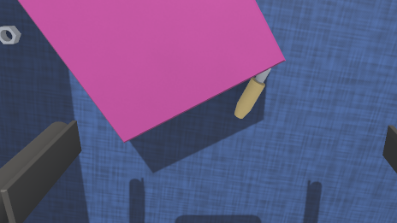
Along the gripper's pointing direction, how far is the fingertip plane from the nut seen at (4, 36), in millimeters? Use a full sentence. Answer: The forward offset of the nut seen at (4, 36) from the gripper's fingertips along the approach axis is 88mm.
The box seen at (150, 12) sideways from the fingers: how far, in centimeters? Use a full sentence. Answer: The lateral move that lines the hand up with the box seen at (150, 12) is 3.2cm left.
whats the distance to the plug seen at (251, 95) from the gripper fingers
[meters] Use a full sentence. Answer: The gap from the gripper tips to the plug seen at (251, 95) is around 0.084m.
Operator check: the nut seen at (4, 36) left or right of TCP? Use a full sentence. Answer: To line up with the nut seen at (4, 36), the gripper must shift left.
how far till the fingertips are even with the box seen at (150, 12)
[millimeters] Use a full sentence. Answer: The box seen at (150, 12) lies ahead of the gripper tips, along the gripper axis, by 30mm.
